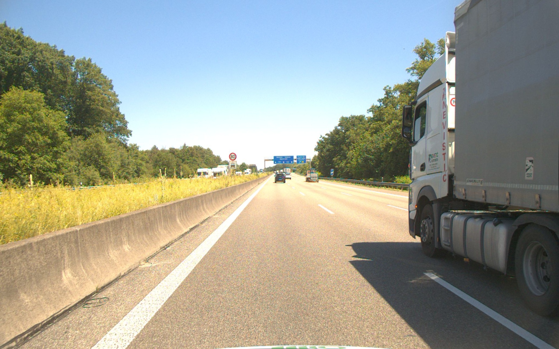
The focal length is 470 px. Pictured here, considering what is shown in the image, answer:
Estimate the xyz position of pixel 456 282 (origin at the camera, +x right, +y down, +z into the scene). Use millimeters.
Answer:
(2564, 1570, 6985)

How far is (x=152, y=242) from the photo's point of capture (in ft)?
30.0

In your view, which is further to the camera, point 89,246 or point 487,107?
point 487,107

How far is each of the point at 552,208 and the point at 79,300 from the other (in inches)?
211

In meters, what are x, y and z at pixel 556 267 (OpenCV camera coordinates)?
(2.91, 0.98, 5.03)

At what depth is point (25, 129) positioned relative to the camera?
57419 mm

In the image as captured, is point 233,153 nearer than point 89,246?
No

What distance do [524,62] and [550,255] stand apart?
7.16 feet

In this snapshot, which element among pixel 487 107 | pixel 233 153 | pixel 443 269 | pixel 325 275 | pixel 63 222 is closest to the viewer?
pixel 63 222

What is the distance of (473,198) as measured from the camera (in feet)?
23.2

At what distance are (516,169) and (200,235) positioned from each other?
27.5 feet

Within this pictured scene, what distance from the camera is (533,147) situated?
5423 mm

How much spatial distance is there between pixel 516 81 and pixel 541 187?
1.36 m

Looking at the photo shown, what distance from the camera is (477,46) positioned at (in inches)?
288

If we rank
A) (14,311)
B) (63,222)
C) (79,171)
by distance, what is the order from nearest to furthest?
(14,311) → (63,222) → (79,171)

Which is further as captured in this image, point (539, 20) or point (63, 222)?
point (63, 222)

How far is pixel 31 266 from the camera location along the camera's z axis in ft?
15.5

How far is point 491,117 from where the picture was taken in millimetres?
6563

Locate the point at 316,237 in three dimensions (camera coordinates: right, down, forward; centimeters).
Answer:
(84, 162, 1214)

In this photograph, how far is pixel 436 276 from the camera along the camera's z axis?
287 inches

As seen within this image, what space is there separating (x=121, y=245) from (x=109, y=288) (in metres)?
1.22

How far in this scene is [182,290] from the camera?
20.8 ft

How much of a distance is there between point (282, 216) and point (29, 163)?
49.4m
